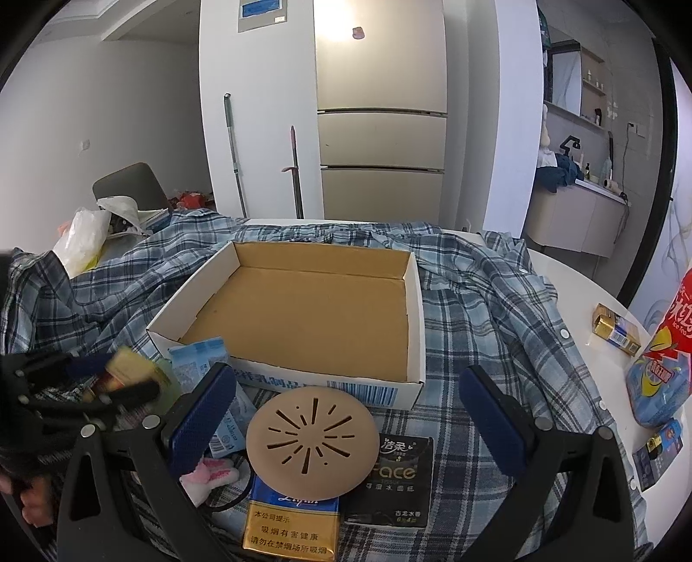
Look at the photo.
Distance of the beige slotted disc at (x=312, y=437) from the lens?

about 0.142 metres

Say the depth of the surface at (x=434, y=245).

about 0.379 metres

Estimate the real-world distance between the blue plaid shirt at (x=475, y=302) and the beige slotted disc at (x=312, y=437).

about 0.233 metres

quick check: the blue plaid shirt at (x=475, y=302) or the blue tissue pack at (x=199, y=359) closer to cam?

the blue tissue pack

Using depth, how far is the black tissue pack at (x=399, y=475) from the surface at (x=434, y=245)?

about 0.323 metres

From the camera, how far is the black tissue pack at (x=399, y=475)?

about 0.127 metres

What is the distance between the camera and the surface at (x=155, y=214)?

about 0.501 metres

